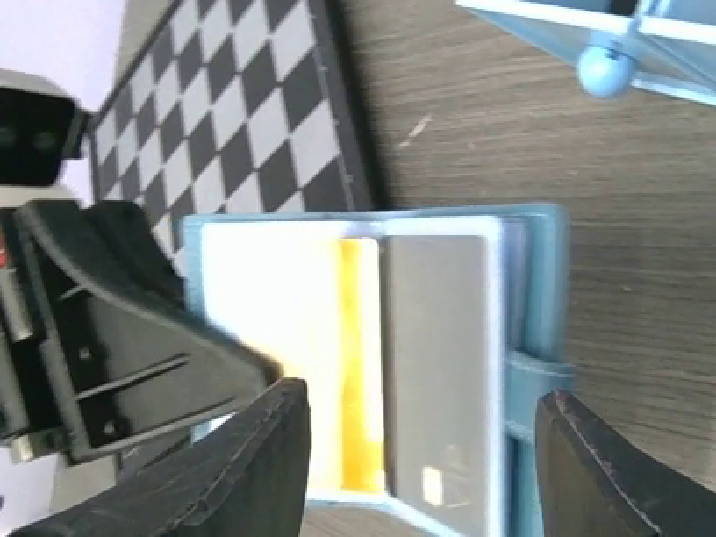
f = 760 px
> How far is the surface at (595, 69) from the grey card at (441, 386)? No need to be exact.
5 inches
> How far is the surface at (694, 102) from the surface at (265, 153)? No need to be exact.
10 inches
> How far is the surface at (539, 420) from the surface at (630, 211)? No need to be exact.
7 inches
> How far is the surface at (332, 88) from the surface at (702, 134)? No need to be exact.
8 inches
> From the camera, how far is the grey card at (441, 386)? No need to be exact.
8 inches
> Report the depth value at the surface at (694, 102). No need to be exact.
10 inches
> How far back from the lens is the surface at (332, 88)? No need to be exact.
16 inches
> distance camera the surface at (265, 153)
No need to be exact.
18 inches
